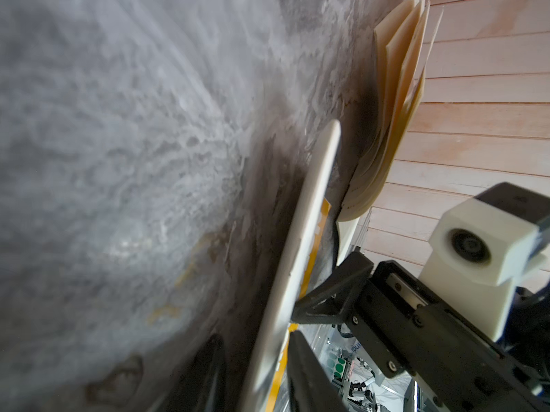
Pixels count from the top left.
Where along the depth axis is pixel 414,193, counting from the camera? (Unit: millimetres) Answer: 696 mm
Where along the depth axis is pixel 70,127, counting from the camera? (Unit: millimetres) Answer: 37 mm
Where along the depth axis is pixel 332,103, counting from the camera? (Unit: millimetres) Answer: 163 mm
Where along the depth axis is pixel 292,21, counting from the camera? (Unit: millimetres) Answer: 95 mm
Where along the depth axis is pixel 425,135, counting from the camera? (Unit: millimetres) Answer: 641 mm
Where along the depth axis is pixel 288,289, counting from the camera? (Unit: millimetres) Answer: 107 mm
